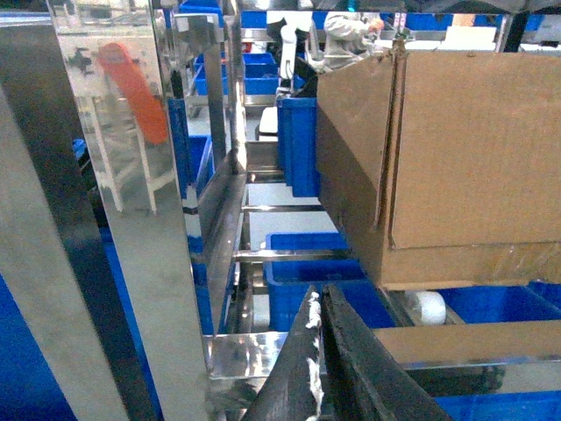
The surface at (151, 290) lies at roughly 21 cm from the camera.
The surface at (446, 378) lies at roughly 26 cm from the camera.
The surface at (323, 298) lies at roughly 10 cm from the camera.
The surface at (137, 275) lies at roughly 20 cm from the camera.
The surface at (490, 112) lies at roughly 27 cm from the camera.
